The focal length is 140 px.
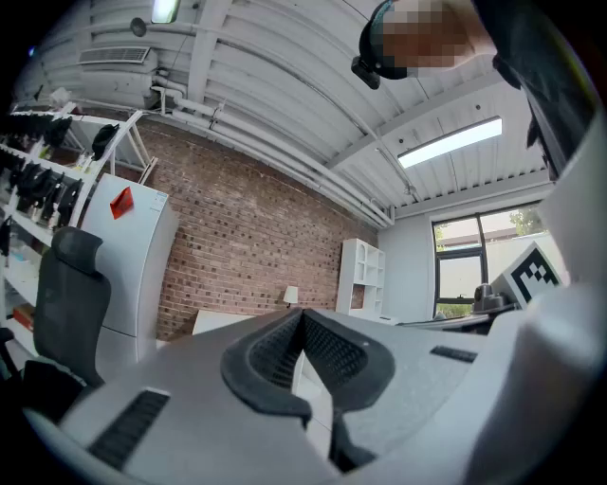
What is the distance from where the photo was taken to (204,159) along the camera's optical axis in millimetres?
1265

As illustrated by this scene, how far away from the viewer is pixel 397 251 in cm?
272.4

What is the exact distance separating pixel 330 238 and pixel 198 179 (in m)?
1.91

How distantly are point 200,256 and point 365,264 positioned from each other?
2.17m

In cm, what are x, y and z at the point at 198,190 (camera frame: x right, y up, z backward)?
(-107.3, 50.5, -121.7)

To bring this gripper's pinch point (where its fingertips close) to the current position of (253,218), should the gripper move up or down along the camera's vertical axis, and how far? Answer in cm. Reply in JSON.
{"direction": "up", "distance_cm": 30.2}

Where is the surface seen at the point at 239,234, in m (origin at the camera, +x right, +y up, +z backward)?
(-0.683, 0.063, -1.429)

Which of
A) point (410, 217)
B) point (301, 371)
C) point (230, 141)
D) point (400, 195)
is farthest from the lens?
point (410, 217)

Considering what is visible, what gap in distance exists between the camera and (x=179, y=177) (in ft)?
3.63

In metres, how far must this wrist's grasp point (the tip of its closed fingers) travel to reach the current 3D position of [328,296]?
2.12

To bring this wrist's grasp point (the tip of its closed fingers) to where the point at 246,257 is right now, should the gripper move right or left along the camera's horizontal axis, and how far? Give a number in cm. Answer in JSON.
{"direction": "left", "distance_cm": 62.1}

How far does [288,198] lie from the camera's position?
186.1 centimetres

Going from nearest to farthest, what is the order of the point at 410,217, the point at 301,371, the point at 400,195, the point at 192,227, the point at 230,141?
the point at 301,371 < the point at 192,227 < the point at 230,141 < the point at 400,195 < the point at 410,217

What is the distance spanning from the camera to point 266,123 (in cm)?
147.6

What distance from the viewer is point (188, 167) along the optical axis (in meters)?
1.16

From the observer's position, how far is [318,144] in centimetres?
175.4

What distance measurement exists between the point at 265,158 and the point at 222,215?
83.5 centimetres

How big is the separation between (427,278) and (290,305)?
2.48 metres

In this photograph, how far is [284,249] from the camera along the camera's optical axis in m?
1.72

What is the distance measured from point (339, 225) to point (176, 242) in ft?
7.31

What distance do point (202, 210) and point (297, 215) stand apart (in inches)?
44.87

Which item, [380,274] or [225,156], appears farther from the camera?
[380,274]

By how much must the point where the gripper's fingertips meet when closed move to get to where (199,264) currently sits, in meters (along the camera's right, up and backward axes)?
(-0.992, -0.177, -1.050)

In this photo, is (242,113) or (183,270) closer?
(183,270)

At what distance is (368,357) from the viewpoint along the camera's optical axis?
50mm

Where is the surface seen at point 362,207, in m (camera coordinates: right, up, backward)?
(1.033, 0.576, -2.387)

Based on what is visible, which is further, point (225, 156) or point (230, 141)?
point (225, 156)
